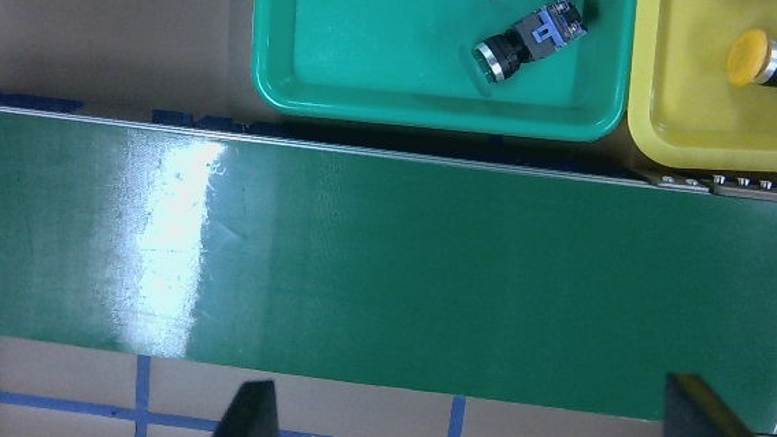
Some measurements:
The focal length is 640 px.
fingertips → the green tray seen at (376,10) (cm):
32.8
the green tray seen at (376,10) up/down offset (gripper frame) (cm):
up 13.1
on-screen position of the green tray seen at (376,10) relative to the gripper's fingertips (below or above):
above
